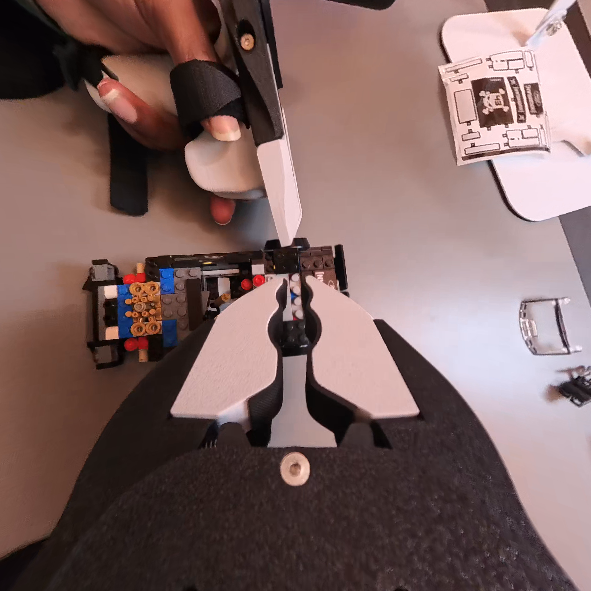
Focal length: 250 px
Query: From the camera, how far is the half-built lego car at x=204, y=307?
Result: 15.6 centimetres from the camera.
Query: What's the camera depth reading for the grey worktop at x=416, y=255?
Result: Around 21.3 centimetres.
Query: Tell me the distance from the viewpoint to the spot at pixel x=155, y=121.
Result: 13.7 centimetres, roughly.
